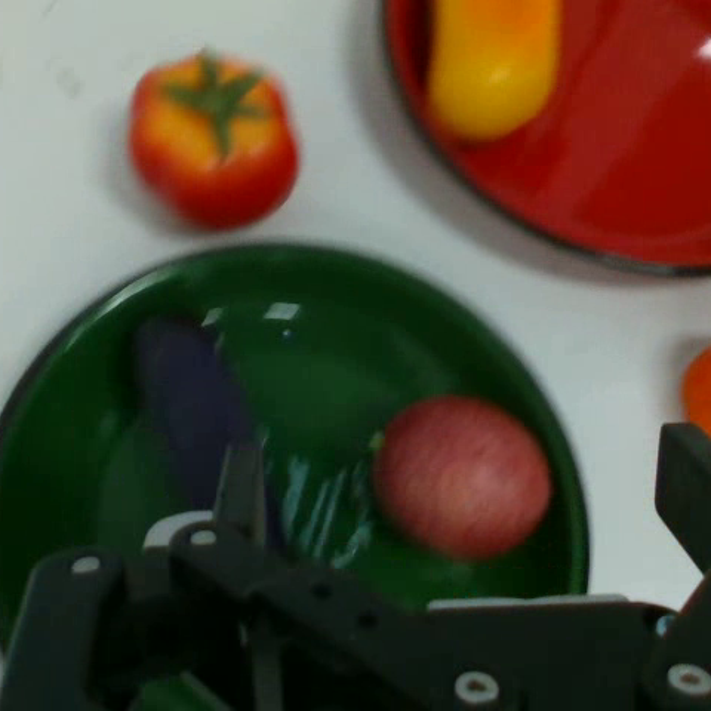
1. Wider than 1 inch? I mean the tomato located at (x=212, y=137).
Yes
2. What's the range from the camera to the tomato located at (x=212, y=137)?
Depth: 14.0 inches.
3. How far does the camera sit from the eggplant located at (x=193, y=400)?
Estimated at 12.8 inches.
